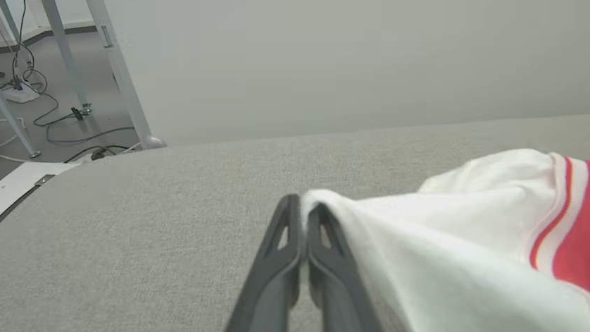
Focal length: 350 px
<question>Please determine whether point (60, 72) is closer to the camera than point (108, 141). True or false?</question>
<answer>False</answer>
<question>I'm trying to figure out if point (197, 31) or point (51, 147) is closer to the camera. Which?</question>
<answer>point (197, 31)</answer>
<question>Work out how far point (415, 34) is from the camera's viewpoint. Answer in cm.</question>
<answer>56</answer>
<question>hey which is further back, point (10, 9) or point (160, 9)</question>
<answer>point (10, 9)</answer>
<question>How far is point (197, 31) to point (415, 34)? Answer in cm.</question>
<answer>36</answer>
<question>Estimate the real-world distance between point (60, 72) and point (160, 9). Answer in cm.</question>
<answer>188</answer>
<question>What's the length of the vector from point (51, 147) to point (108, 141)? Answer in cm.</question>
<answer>23</answer>
